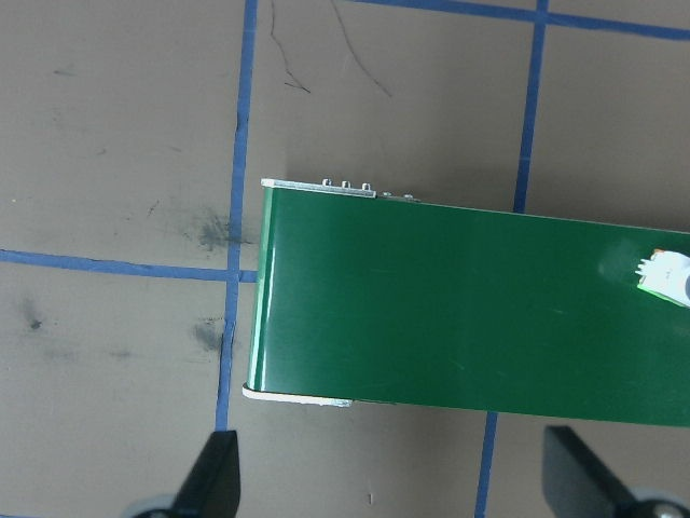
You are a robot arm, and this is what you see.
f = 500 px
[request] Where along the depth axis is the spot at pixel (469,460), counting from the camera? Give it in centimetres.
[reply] Around 45 centimetres.
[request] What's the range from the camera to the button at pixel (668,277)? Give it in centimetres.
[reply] The depth is 37 centimetres.
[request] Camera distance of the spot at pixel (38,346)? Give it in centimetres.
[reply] Its depth is about 43 centimetres.
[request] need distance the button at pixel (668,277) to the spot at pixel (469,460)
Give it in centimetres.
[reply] Around 23 centimetres, point to point.
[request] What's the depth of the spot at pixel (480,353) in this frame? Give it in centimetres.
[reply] 37 centimetres or so.
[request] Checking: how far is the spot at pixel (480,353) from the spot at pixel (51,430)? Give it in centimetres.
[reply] Somewhere around 37 centimetres.
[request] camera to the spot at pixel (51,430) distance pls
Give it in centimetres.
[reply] 43 centimetres, roughly.
